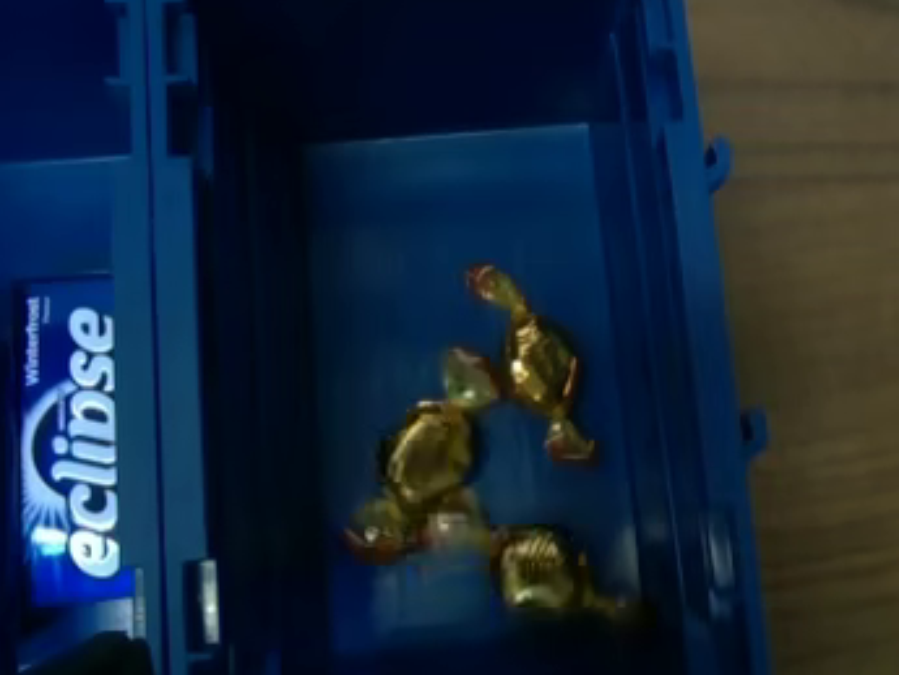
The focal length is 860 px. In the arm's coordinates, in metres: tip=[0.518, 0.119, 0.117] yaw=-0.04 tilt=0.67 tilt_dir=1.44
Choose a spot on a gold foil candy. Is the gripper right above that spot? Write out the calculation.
Gold foil candy: pixel (540, 566)
Going straight down, the gripper lands at: (535, 574)
Offset right in the image ≈ 0.001 m
Offset up in the image ≈ 0.002 m
Image right, in the arm's axes = (cos(yaw), sin(yaw)) = (cos(-0.04), sin(-0.04)) = (0.999, -0.040)
Image up, in the arm's axes = (-sin(yaw), cos(yaw)) = (0.040, 0.999)
Move = offset right × image right + offset up × image up = 0.001 × (0.999, -0.040) + 0.002 × (0.040, 0.999) = (0.001, 0.002) m
Target = tip + move = (0.518, 0.119) + (0.001, 0.002) = (0.519, 0.121) m
Length of the move = √(0.001² + 0.002²) = 0.002 m
Lined up (within 0.02 m)? 0.002 < 0.02, so yes
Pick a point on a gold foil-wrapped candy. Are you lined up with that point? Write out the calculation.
Gold foil-wrapped candy: pixel (540, 363)
Going straight down, the gripper lands at: (535, 574)
Offset right in the image ≈ 0.000 m
Offset up in the image ≈ 0.054 m
Image right, in the arm's axes = (cos(yaw), sin(yaw)) = (cos(-0.04), sin(-0.04)) = (0.999, -0.040)
Image up, in the arm's axes = (-sin(yaw), cos(yaw)) = (0.040, 0.999)
Move = offset right × image right + offset up × image up = 0.000 × (0.999, -0.040) + 0.054 × (0.040, 0.999) = (0.002, 0.054) m
Target = tip + move = (0.518, 0.119) + (0.002, 0.054) = (0.520, 0.173) m
Length of the move = √(0.002² + 0.054²) = 0.054 m
Lined up (within 0.02 m)? 0.054 ≥ 0.02, so no
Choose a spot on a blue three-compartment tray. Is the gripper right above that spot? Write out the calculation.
Blue three-compartment tray: pixel (269, 118)
Going straight down, the gripper lands at: (535, 574)
Offset right in the image ≈ -0.069 m
Offset up in the image ≈ 0.108 m
Image right, in the arm's axes = (cos(yaw), sin(yaw)) = (cos(-0.04), sin(-0.04)) = (0.999, -0.040)
Image up, in the arm's axes = (-sin(yaw), cos(yaw)) = (0.040, 0.999)
Move = offset right × image right + offset up × image up = -0.069 × (0.999, -0.040) + 0.108 × (0.040, 0.999) = (-0.065, 0.111) m
Target = tip + move = (0.518, 0.119) + (-0.065, 0.111) = (0.453, 0.230) m
Length of the move = √((-0.065)² + 0.111²) = 0.129 m
Lined up (within 0.02 m)? 0.129 ≥ 0.02, so no
